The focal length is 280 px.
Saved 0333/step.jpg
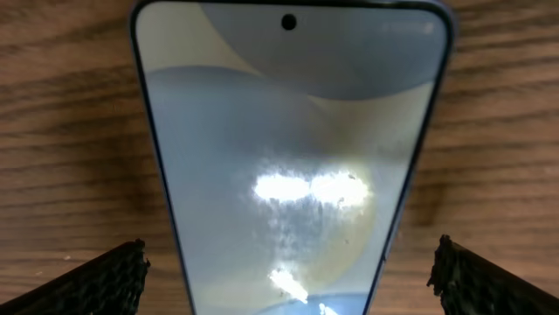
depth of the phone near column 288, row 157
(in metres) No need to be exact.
0.08 meters
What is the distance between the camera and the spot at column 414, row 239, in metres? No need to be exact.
0.11 meters
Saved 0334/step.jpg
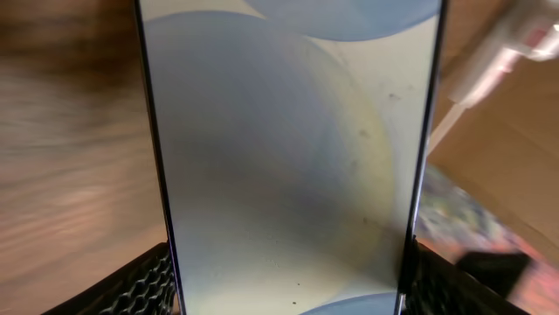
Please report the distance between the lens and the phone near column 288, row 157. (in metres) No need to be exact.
0.08 meters
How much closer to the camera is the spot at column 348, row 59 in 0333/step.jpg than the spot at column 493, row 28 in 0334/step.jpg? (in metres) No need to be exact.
0.21 meters
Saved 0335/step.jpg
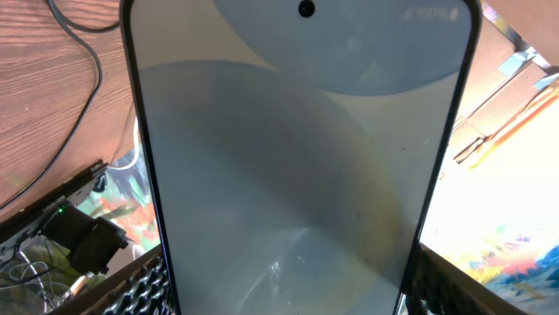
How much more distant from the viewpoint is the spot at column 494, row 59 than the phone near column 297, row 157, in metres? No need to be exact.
0.69 meters
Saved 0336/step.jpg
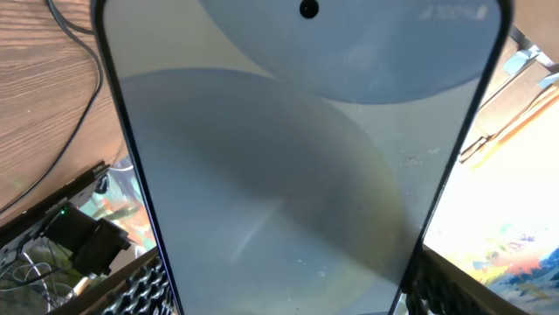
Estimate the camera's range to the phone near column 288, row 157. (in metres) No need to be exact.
0.07 meters
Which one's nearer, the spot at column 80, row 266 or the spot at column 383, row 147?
the spot at column 383, row 147
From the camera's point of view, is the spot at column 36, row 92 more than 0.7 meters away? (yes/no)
no
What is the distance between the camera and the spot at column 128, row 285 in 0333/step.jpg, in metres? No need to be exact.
0.08 meters
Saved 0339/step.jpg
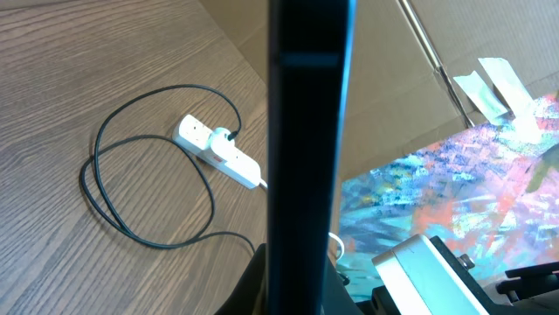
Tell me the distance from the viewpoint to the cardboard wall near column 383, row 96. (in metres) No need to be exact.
0.85 meters
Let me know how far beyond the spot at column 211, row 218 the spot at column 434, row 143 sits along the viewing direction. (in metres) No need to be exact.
0.40 meters
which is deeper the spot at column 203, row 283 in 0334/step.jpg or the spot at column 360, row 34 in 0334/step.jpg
the spot at column 203, row 283 in 0334/step.jpg
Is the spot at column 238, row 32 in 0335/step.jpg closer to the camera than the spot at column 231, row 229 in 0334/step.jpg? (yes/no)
yes
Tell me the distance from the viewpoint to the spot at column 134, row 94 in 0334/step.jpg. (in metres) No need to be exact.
0.10 meters
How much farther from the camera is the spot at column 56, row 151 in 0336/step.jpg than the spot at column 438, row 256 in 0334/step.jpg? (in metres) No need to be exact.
0.35 meters
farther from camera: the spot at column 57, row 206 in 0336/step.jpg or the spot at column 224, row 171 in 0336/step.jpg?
the spot at column 57, row 206 in 0336/step.jpg
